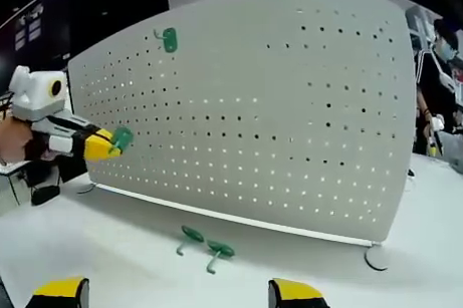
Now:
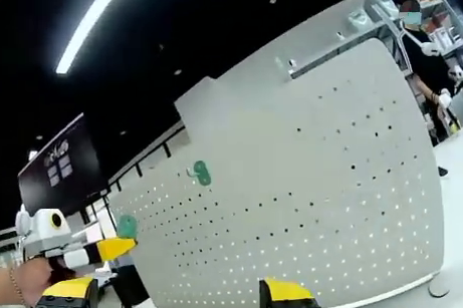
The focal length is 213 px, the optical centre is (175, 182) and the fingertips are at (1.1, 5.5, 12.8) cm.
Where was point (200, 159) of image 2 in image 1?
[172, 26]
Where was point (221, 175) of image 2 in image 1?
[188, 48]
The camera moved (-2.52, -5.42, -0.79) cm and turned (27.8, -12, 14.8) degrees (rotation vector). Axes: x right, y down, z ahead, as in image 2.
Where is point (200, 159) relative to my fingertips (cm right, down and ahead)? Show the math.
In image 1: (172, 26)
Lens distortion: too large to triangulate
Estimated depth ~ 36.9 cm
Right of the camera = (x - centre x) * depth / focal length = (200 - 175) * 36.9 / 213 = 4.3 cm
Down from the camera = (y - centre y) * depth / focal length = (159 - 182) * 36.9 / 213 = -4.0 cm
Offset = (right, down, depth) - fingertips = (4.3, -4.0, 36.9) - (1.1, 5.5, 12.8) = (3.2, -9.5, 24.1) cm
Between the fingers? no
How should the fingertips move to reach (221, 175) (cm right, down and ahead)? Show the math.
In image 1: (188, 48)
Lens distortion: too large to triangulate
Estimated depth ~ 34.8 cm
Right of the camera ~ 7.7 cm
Down from the camera ~ -1.2 cm
Offset = (right, down, depth) - fingertips = (7.7, -1.2, 34.8) - (1.1, 5.5, 12.8) = (6.6, -6.7, 22.0) cm
Between the fingers? no
